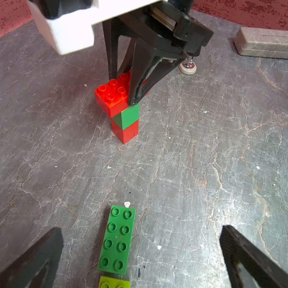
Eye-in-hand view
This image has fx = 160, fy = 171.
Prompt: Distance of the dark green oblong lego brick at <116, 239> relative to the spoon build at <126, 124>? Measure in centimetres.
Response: I'd say 13.9 cm.

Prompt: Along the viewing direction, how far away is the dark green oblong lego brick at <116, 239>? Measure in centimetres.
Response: The camera is 18.7 cm from the dark green oblong lego brick at <116, 239>.

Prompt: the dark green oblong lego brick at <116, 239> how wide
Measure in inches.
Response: Something like 1.3 in.

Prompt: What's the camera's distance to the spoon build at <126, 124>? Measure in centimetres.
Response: Roughly 23.5 cm.

